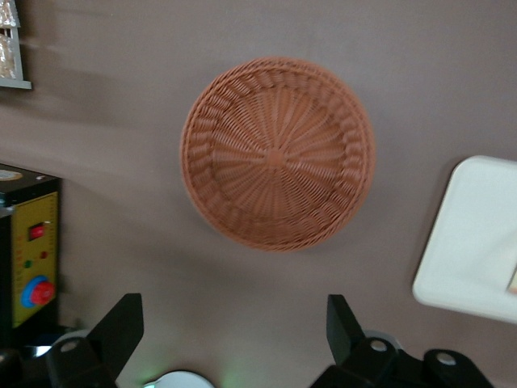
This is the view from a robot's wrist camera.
**For my lab report, what is the width of the round reddish-brown wicker basket in cm?**
28.9 cm

**From the camera, how far is the round reddish-brown wicker basket in cm?**
51.3 cm

